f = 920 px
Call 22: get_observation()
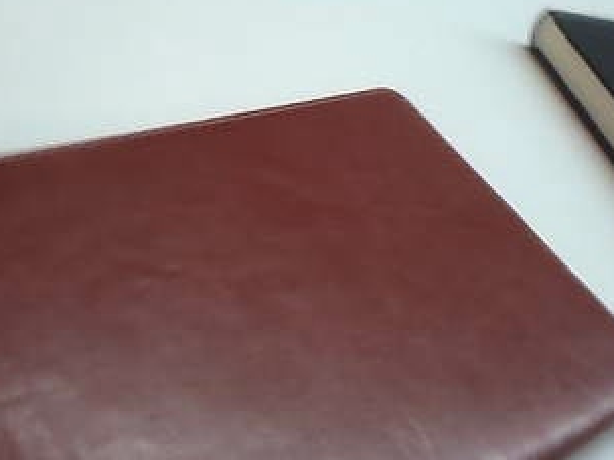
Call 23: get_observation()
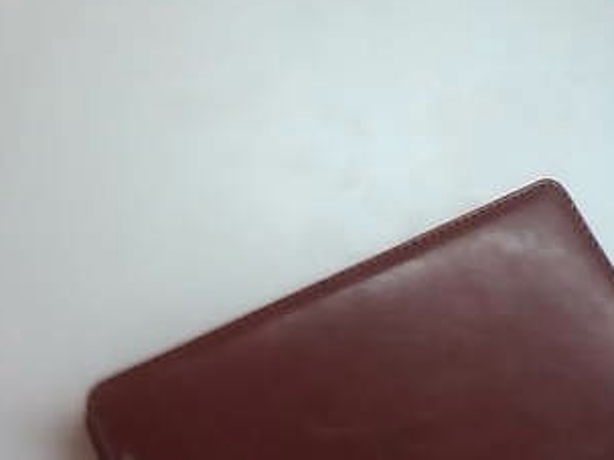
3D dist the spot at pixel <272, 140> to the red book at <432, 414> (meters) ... 0.139
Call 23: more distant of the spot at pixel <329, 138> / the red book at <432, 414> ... spot at pixel <329, 138>
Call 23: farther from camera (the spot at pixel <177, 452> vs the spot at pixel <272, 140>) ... spot at pixel <272, 140>
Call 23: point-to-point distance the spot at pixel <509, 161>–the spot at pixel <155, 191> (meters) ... 0.166
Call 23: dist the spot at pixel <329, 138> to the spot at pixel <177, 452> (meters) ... 0.157
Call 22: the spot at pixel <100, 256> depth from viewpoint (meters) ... 0.246
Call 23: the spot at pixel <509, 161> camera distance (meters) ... 0.431
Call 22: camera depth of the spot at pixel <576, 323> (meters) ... 0.300
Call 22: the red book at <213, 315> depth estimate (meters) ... 0.246
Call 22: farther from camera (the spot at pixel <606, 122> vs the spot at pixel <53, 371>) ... spot at pixel <606, 122>
